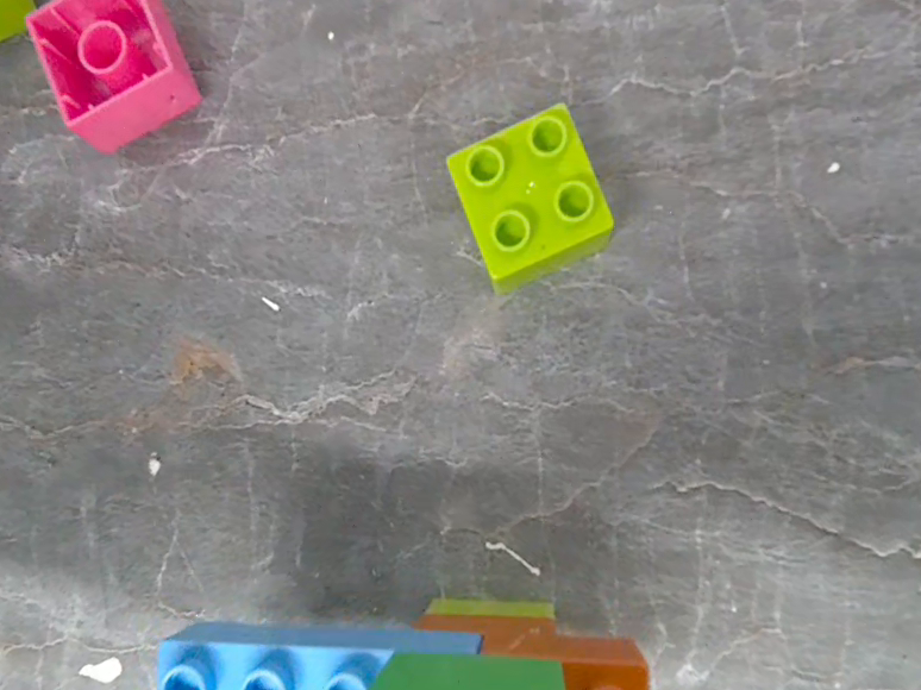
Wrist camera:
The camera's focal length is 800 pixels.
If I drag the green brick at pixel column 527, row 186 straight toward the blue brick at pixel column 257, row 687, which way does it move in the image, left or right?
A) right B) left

B) left

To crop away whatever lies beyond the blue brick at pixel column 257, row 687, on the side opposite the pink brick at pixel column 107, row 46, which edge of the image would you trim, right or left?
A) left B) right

B) right

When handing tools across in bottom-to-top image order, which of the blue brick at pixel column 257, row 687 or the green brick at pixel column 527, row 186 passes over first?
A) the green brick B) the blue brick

B) the blue brick

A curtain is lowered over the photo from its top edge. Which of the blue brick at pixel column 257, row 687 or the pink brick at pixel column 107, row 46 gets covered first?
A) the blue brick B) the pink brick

B) the pink brick

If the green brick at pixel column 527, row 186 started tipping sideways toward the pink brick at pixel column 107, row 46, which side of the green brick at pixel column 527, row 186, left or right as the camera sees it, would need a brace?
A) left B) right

A) left

